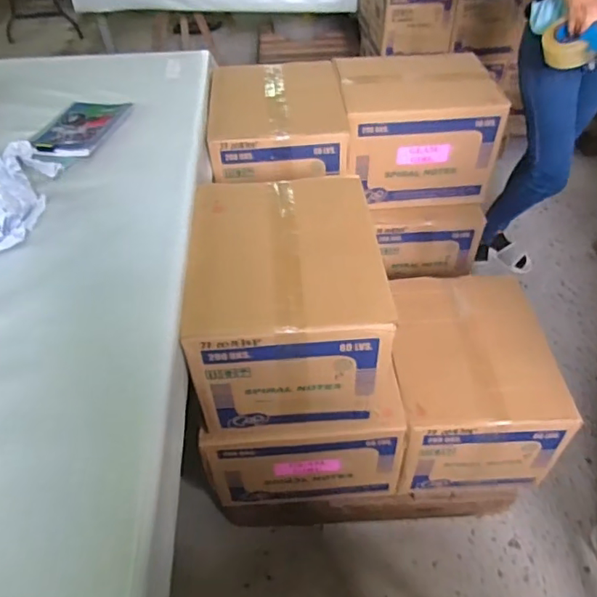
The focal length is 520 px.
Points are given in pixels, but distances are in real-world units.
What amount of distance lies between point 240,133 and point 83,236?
50.0 cm

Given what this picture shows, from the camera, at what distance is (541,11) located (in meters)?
1.34

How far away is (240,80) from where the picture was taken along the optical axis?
137.7cm

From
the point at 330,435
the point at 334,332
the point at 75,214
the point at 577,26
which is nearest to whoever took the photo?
the point at 334,332

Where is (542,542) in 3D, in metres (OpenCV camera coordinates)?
(0.605, 0.603, 1.276)

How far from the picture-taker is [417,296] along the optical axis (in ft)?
3.94

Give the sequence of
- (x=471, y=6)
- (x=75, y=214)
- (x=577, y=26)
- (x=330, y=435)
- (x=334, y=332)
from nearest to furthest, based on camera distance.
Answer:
(x=334, y=332) < (x=75, y=214) < (x=330, y=435) < (x=577, y=26) < (x=471, y=6)

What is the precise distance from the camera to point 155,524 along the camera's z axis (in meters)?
0.58

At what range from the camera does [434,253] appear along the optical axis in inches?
59.15

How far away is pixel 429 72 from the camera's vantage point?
4.714ft

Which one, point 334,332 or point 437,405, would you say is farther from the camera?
point 437,405

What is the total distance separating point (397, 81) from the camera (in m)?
1.41

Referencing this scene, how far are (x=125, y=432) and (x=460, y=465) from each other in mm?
745

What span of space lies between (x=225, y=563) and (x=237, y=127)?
107.4cm

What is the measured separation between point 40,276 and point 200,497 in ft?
2.63

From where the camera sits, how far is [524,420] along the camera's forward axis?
1026 millimetres

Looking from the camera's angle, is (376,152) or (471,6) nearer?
(376,152)

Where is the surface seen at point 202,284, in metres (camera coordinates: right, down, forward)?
(-0.163, -0.024, 0.874)

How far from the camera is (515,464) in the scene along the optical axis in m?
1.11

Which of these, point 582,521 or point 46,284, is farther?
point 582,521

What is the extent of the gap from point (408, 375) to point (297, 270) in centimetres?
37.5

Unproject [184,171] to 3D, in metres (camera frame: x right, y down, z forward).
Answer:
(-0.228, -0.256, 1.035)

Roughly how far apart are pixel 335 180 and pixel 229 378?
1.539 ft
